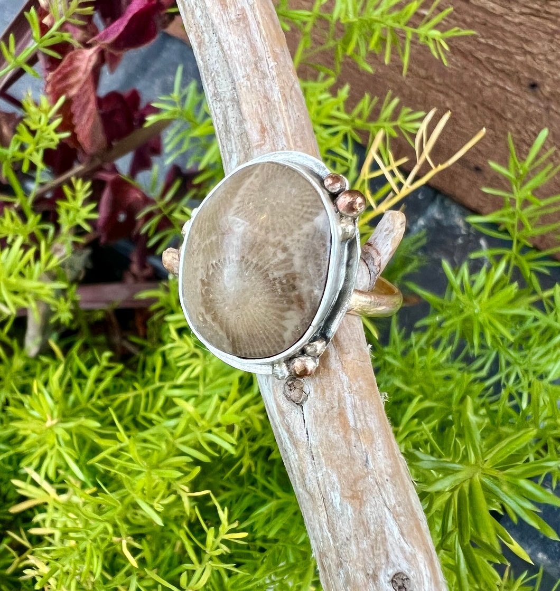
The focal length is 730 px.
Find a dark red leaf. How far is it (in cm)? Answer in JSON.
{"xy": [79, 98], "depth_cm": 11.7}
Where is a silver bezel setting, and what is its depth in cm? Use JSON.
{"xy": [335, 270], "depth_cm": 8.3}
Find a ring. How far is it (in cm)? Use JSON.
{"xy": [276, 265], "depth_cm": 8.3}
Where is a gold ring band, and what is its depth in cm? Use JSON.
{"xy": [376, 300], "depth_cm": 8.9}
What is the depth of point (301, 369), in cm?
8.4
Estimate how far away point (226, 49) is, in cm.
9.4
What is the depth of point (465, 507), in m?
0.085
